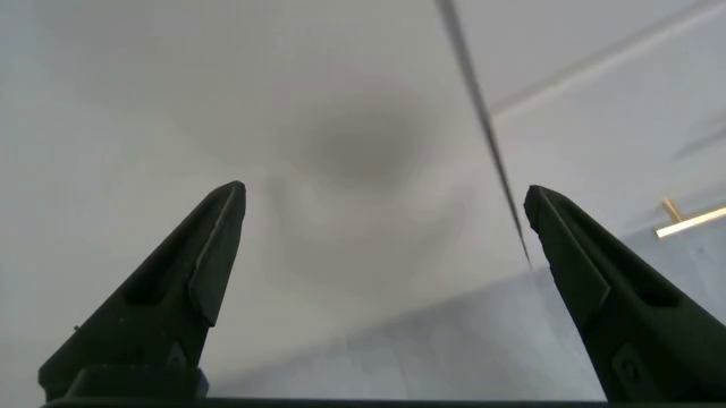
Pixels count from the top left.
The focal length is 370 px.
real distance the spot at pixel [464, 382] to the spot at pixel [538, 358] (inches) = 5
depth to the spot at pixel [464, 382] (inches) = 25
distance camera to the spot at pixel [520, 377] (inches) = 23
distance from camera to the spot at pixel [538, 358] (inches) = 23
